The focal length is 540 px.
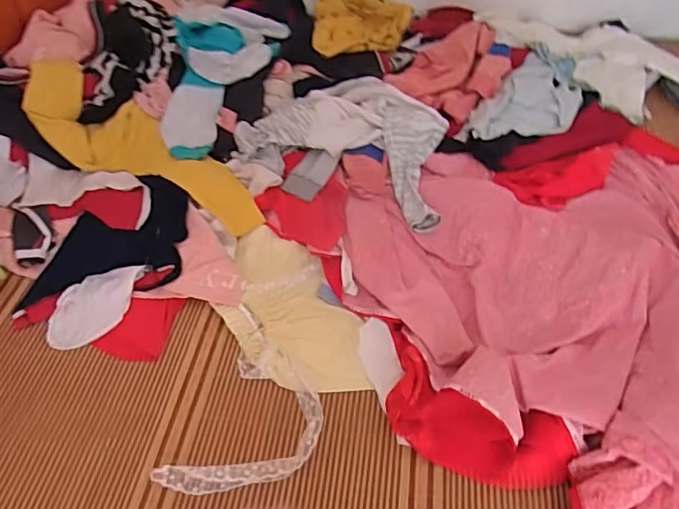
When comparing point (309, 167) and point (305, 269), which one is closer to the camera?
point (305, 269)

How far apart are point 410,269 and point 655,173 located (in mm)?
713

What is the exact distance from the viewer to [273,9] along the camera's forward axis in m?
1.618

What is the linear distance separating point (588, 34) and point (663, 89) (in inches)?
11.47

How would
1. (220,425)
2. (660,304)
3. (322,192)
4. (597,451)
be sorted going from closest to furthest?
(597,451), (220,425), (660,304), (322,192)

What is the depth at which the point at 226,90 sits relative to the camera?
1.269 m

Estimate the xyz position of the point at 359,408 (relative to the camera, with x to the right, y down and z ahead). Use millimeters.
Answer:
(32, 249, 868)

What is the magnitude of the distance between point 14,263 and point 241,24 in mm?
815

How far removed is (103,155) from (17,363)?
48.7cm

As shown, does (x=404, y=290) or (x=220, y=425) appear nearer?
(x=220, y=425)

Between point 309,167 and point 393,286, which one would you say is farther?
point 309,167

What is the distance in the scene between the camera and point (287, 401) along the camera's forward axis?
87.5cm

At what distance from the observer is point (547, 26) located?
166.3 centimetres

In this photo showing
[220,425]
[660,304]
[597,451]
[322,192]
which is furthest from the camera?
[322,192]

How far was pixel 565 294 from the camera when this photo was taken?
100.2 centimetres

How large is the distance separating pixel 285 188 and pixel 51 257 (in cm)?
47.5

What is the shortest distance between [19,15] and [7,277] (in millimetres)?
696

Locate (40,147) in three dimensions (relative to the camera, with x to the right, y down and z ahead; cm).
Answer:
(-64.5, -23.1, 115.6)

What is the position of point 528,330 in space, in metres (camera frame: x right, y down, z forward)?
(0.337, 0.136, 0.953)

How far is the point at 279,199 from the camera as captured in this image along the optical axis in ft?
3.651

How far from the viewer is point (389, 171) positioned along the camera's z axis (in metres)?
1.141

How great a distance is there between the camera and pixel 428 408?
81.5 centimetres

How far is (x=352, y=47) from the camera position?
59.88 inches
